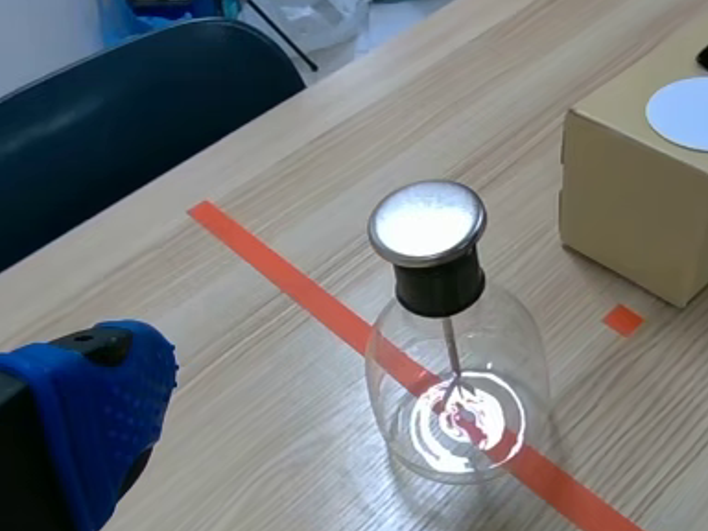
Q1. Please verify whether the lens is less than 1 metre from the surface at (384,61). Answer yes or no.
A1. Yes.

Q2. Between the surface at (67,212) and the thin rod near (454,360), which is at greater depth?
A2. surface at (67,212)

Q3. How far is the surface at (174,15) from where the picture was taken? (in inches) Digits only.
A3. 80.1

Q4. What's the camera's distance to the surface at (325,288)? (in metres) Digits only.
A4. 0.501

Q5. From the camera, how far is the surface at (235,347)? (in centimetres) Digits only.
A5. 47.8

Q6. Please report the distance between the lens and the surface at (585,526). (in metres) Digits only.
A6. 0.346

